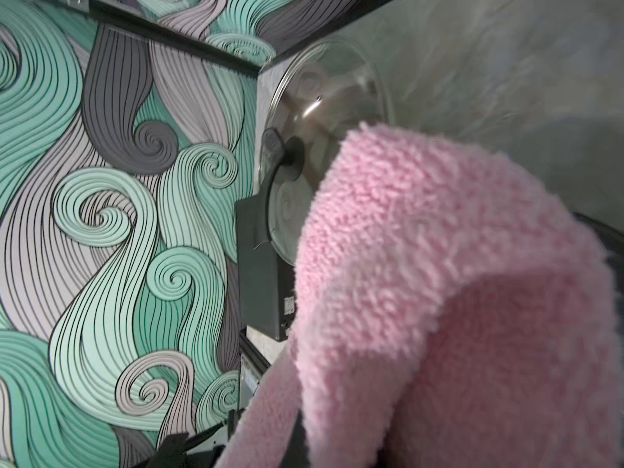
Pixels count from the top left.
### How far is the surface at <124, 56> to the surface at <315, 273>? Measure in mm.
Just about 760 mm.

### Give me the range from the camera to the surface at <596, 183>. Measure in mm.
The depth is 217 mm.

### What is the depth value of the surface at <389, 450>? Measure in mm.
Depth: 68 mm.

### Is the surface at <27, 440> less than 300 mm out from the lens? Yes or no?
No.

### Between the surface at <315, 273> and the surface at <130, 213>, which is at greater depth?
The surface at <130, 213> is the farther one.

